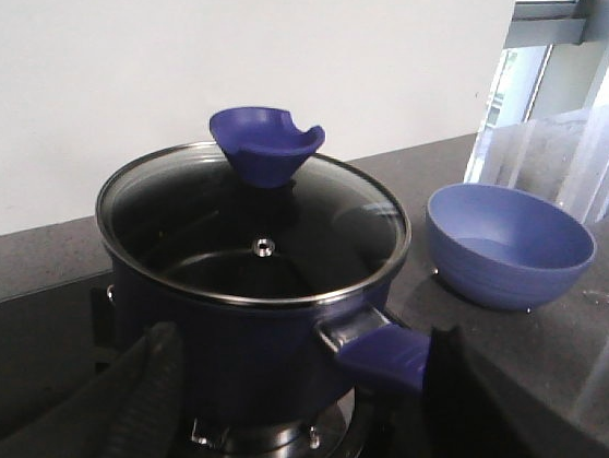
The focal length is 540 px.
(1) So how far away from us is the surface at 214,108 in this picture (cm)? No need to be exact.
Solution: 55 cm
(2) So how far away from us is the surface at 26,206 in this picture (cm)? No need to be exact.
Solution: 49 cm
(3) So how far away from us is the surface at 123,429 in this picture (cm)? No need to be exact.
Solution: 8 cm
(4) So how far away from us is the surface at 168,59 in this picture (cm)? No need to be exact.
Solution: 50 cm
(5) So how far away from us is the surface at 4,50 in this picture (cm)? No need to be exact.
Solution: 42 cm
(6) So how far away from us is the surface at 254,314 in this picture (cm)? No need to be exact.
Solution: 23 cm
